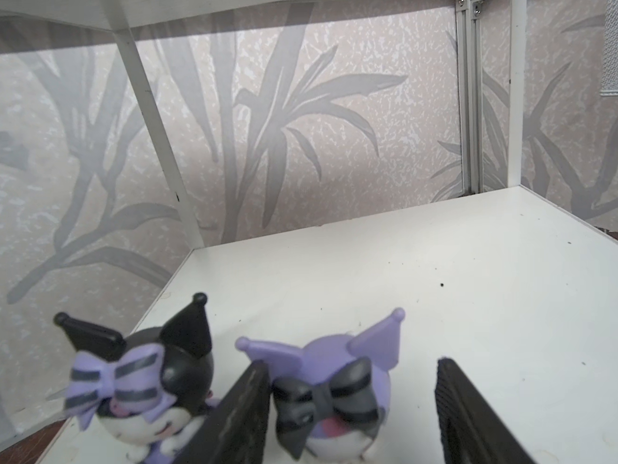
Q1. If I flick the purple striped bow sideways toward whichever left-or-right border of the image is farthest, does it go left or right?
A1. right

Q2. Suppose the robot is aiming for the purple striped bow but is positioned above the purple figurine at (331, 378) by mistake. To fix this, should it move right or left?
A2. left

